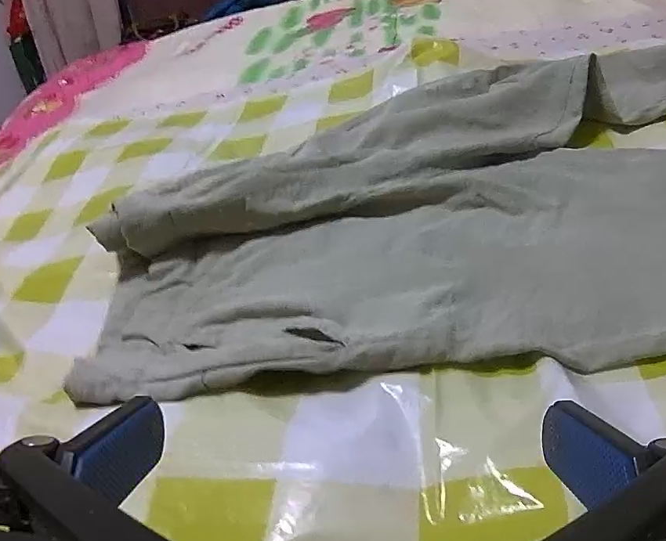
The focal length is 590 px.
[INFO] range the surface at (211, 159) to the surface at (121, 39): 78.1 inches.
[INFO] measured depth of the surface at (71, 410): 11.4 inches.
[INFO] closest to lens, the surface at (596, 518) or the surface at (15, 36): The surface at (596, 518).
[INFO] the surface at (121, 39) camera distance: 86.3 inches.
